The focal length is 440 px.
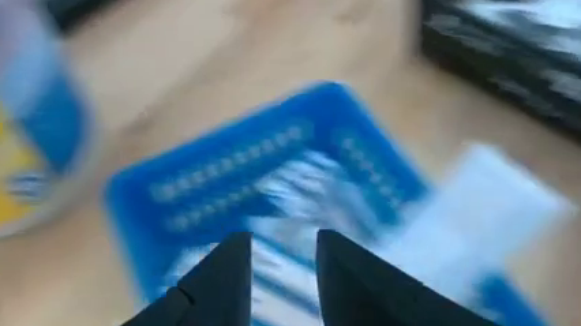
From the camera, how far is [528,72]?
0.795 feet

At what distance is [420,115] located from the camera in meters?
0.268

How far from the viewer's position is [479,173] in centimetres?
19.9

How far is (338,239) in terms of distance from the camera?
0.102 meters

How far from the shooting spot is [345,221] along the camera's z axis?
202 mm

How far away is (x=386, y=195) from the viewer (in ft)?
0.664

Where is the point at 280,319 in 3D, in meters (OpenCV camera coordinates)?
(-0.004, 0.064, 0.179)

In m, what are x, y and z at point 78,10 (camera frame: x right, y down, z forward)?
(-0.155, -0.112, 0.311)

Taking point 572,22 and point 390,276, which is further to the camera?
point 572,22

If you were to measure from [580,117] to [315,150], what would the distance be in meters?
0.139

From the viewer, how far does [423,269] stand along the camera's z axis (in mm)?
184

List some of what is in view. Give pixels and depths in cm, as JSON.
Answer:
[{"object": "blue tray", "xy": [231, 172], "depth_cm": 20.5}]

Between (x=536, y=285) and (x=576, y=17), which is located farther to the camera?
(x=576, y=17)

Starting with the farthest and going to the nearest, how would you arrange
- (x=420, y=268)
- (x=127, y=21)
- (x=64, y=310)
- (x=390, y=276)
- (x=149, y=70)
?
(x=127, y=21) → (x=149, y=70) → (x=64, y=310) → (x=420, y=268) → (x=390, y=276)

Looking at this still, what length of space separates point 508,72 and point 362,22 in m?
0.102

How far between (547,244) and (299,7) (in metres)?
0.213

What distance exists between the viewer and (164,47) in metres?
0.301

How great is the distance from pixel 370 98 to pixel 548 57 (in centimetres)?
9.1
